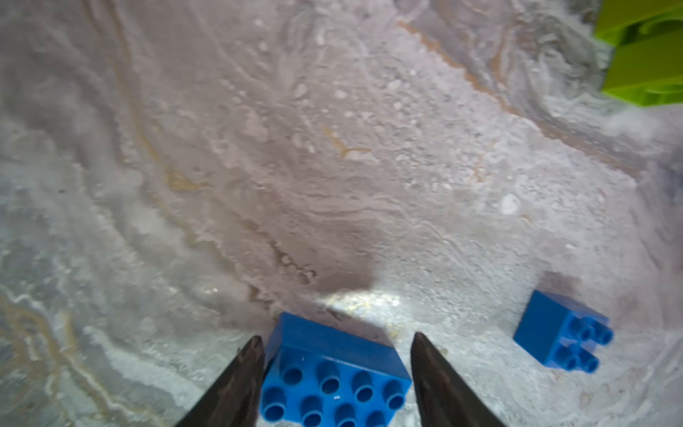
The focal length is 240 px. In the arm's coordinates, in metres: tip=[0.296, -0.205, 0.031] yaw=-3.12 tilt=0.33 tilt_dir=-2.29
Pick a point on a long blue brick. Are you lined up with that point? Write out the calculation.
Long blue brick: pixel (333, 373)
Spot straight below the gripper: (329, 313)
Error right in the image: about -0.003 m
Error up in the image: about -0.008 m
Image right, in the arm's axes = (cos(yaw), sin(yaw)) = (cos(-3.12), sin(-3.12)) = (-1.000, -0.022)
Image up, in the arm's axes = (-sin(yaw), cos(yaw)) = (0.022, -1.000)
Move = error right * image right + error up * image up = -0.003 * (-1.000, -0.022) + (-0.008) * (0.022, -1.000) = (0.003, 0.008) m
Goal = tip + move = (0.296, -0.205) + (0.003, 0.008) = (0.299, -0.197) m
Distance to move = sqrt(0.003^2 + 0.008^2) = 0.009 m
Lined up (within 0.02 m)? 0.009 < 0.02, so yes
